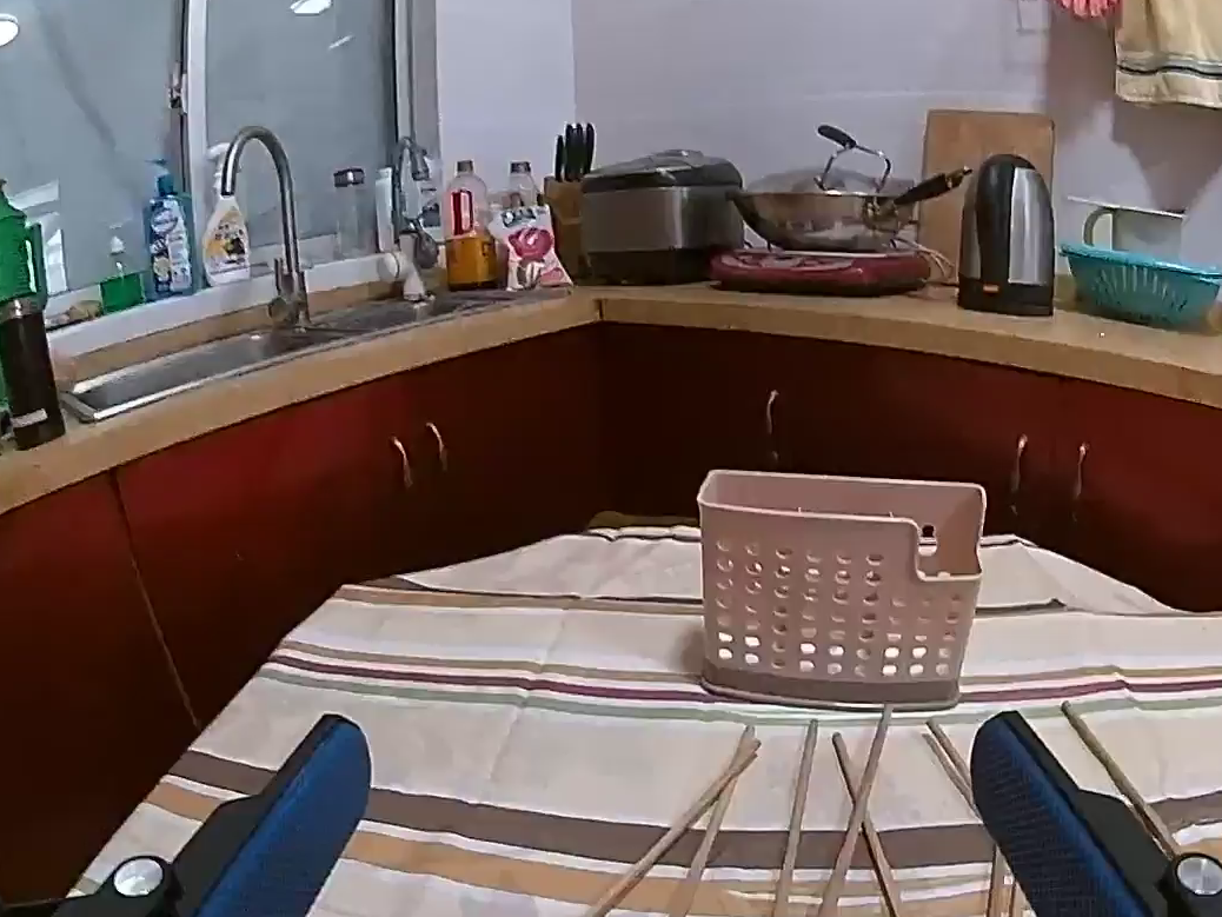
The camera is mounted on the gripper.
**Which half of the photo should I crop off to remove the electric kettle at <1009, 260>, left or right?**
right

**Of the two upright gridlines in a rule-of-thirds overlay, which one, left or right, is more distant from the pink perforated utensil holder at <838, 584>?**
left

